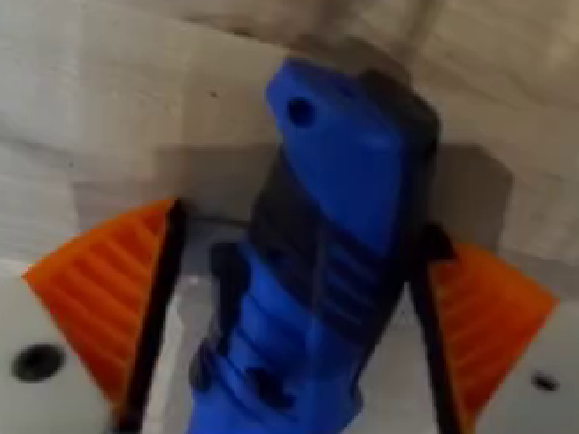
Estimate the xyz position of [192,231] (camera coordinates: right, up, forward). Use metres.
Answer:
(-0.031, -0.004, 0.203)

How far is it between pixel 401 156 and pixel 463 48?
3.4cm

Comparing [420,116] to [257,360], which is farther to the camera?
[257,360]

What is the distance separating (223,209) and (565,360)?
0.10 m

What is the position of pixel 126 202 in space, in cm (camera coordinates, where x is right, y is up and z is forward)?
(-5.0, 0.4, 19.7)

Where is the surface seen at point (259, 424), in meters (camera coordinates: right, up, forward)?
(-0.009, -0.063, 0.200)

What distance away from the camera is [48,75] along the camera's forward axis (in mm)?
174

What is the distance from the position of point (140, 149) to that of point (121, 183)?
0.045 ft

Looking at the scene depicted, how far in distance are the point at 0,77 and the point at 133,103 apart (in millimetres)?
36

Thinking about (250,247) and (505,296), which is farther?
(250,247)

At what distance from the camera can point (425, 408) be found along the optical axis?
250mm

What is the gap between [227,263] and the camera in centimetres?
19.8

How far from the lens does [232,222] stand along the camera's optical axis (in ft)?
0.66

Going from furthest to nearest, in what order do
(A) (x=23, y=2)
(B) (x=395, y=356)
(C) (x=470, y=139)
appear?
(B) (x=395, y=356), (C) (x=470, y=139), (A) (x=23, y=2)

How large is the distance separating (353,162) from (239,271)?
0.05 metres

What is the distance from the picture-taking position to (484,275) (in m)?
0.17

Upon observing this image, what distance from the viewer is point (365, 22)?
0.17 meters

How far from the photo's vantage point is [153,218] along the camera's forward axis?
179 millimetres

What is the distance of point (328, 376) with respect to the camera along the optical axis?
19.8 cm

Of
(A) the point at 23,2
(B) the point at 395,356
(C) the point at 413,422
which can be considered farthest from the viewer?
(C) the point at 413,422

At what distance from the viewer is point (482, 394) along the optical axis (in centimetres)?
13.9

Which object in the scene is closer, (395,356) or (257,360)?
(257,360)

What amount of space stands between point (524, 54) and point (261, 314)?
0.341 feet
